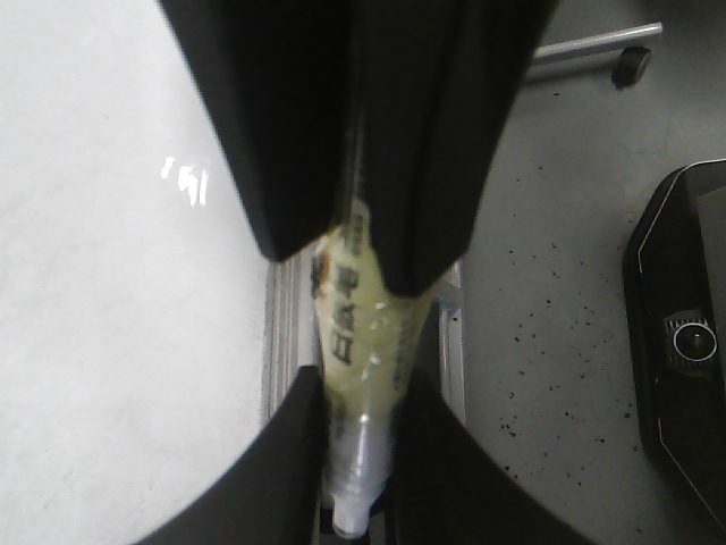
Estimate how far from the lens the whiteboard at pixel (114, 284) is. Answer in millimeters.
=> 174 mm.
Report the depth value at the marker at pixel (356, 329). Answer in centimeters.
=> 8.5 cm.
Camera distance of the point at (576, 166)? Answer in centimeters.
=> 94.4 cm.
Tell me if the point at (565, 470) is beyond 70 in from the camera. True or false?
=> False.
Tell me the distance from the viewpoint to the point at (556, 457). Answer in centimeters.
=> 97.7 cm.
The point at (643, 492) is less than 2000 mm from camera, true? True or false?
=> True.
